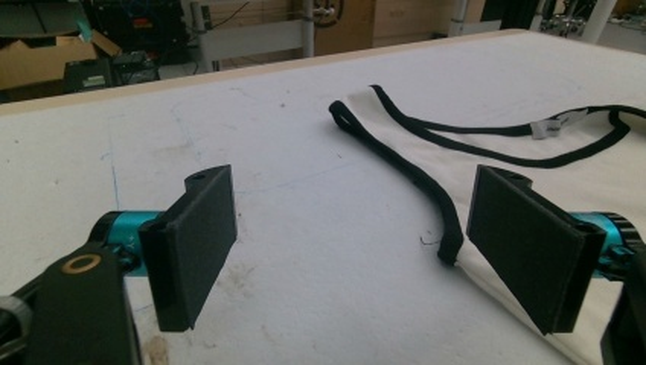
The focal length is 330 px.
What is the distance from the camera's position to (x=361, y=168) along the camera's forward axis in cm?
22.8

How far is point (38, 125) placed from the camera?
27.2 cm

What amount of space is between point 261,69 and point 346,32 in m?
1.807

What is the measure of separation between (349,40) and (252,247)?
2082 millimetres

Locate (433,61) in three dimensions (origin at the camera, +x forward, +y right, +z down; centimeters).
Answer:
(42.8, 14.3, -15.7)

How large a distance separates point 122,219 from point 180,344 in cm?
7.5

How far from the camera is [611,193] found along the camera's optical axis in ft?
0.684

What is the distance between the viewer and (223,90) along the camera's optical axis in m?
0.339

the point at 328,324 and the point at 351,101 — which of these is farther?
the point at 351,101

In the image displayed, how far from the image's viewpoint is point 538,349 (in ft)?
0.422

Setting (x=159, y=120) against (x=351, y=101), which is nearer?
(x=159, y=120)

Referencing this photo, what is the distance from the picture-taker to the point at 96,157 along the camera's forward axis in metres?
0.234

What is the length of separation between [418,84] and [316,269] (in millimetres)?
275

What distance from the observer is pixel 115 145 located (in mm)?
248

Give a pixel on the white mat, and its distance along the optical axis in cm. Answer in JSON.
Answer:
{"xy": [305, 228], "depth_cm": 18.0}

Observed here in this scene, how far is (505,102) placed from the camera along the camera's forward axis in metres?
0.324

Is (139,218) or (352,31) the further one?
(352,31)

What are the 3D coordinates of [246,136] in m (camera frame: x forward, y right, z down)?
(0.263, -0.061, -0.037)
